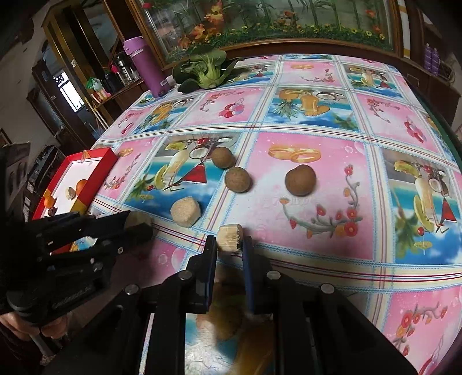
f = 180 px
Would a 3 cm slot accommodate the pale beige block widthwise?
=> yes
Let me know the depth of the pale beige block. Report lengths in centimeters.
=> 10 cm
